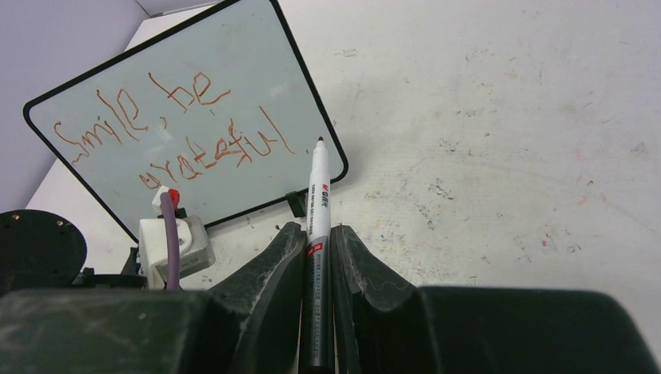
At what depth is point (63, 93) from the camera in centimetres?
34.4

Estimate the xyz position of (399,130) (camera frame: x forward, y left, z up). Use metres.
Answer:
(0.429, -0.085, 0.069)

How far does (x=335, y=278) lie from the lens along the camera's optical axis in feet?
0.35

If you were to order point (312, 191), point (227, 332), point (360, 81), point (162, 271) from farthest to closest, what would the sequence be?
1. point (360, 81)
2. point (162, 271)
3. point (312, 191)
4. point (227, 332)

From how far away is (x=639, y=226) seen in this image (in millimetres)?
296

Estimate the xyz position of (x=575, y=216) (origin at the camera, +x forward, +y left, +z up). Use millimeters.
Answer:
(317, -223, -27)

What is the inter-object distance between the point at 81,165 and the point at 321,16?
0.44 metres

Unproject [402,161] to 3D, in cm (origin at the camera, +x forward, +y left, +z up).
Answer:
(40.6, -8.4, 2.9)

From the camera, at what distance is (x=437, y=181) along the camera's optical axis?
38.1 cm

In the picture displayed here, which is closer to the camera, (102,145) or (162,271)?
(162,271)

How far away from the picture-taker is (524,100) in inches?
15.38

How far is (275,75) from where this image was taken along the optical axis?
337mm

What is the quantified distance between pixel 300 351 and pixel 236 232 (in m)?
0.36

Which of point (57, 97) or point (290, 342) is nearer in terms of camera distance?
point (290, 342)

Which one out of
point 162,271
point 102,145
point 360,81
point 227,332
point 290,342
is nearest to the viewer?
point 227,332

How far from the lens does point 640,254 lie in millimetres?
287

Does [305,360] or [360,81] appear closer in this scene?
[305,360]

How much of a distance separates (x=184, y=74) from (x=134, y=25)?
68.3 centimetres

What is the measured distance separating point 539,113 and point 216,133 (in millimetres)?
350

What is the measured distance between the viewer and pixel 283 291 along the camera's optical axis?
7.8 centimetres

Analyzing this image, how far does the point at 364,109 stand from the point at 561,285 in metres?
0.29

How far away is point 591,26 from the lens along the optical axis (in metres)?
0.41

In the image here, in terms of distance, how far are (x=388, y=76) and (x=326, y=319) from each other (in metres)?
0.43
